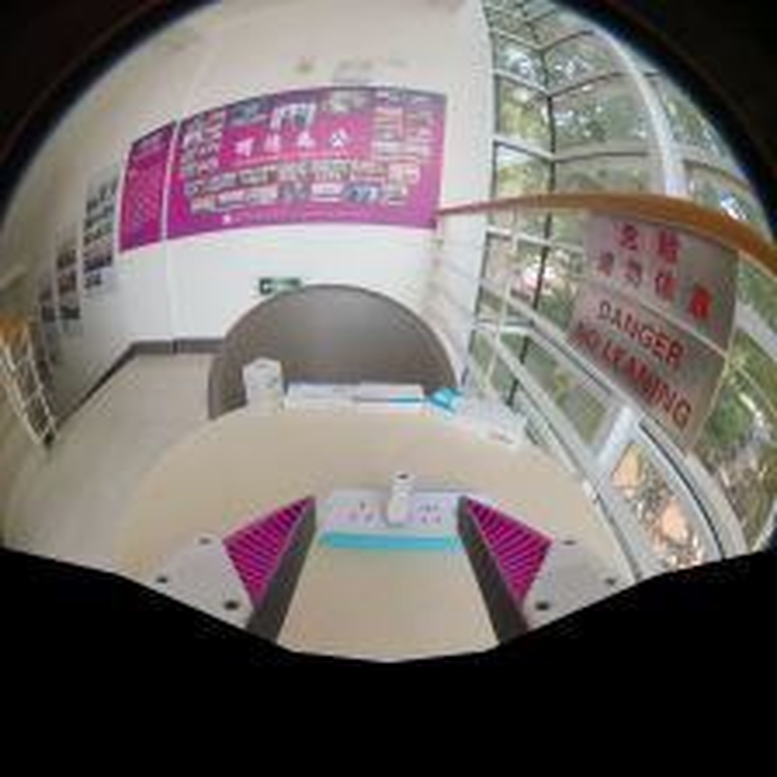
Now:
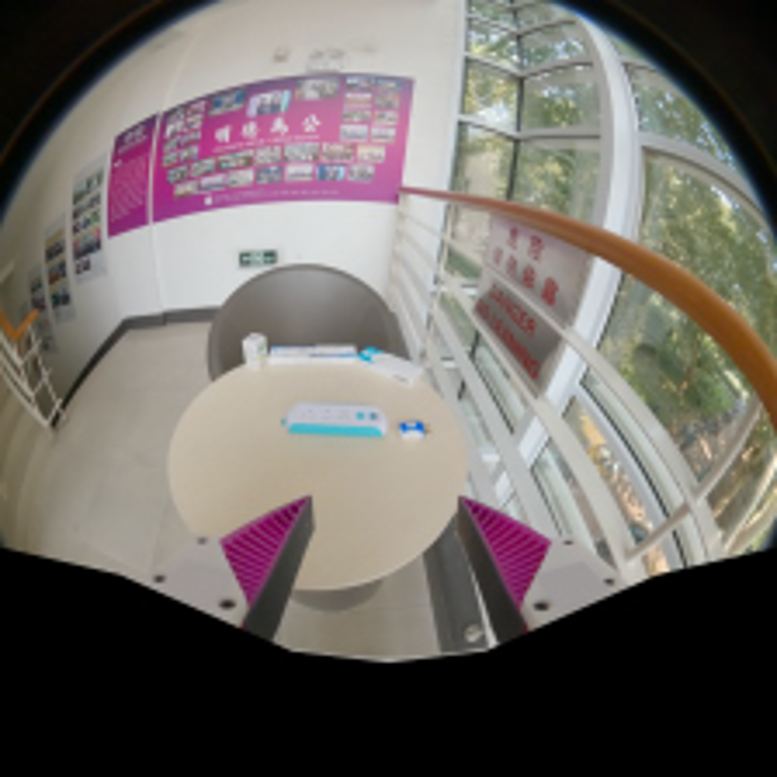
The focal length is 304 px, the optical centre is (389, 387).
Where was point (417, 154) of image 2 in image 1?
[454, 175]
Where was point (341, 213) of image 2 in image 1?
[373, 238]
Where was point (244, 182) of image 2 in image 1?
[266, 200]
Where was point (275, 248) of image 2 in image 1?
[299, 275]
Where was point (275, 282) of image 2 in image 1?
[298, 303]
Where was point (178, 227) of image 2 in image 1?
[194, 246]
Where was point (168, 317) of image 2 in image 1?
[179, 345]
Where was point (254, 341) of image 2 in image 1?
[262, 370]
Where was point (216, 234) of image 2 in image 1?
[234, 256]
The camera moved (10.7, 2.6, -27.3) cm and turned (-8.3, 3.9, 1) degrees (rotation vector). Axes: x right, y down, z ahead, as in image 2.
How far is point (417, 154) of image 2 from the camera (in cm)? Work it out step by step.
Same point in image 1: (454, 175)
Lens distortion: too large to triangulate
Depth by eye ≈ 179.1 cm
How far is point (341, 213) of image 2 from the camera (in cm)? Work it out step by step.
Same point in image 1: (373, 238)
Lens distortion: too large to triangulate
Depth by eye ≈ 204.2 cm
